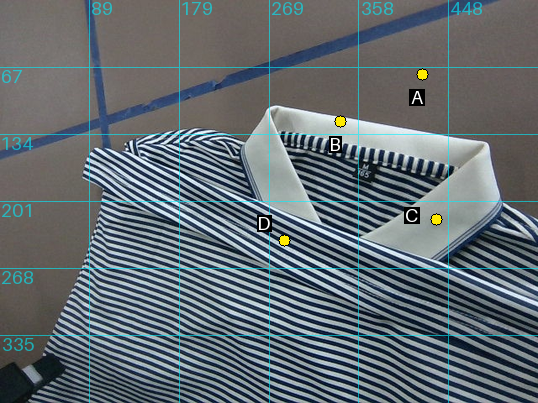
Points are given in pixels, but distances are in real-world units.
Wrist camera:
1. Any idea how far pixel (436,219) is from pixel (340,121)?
I'd say 9.6 cm.
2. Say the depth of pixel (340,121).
I'd say 28.5 cm.
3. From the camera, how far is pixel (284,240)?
That's 28.7 cm.
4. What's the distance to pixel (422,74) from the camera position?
Estimated at 27.8 cm.
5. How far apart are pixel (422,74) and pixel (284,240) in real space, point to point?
Around 15.5 cm, point to point.
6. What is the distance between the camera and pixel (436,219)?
Looks like 25.6 cm.
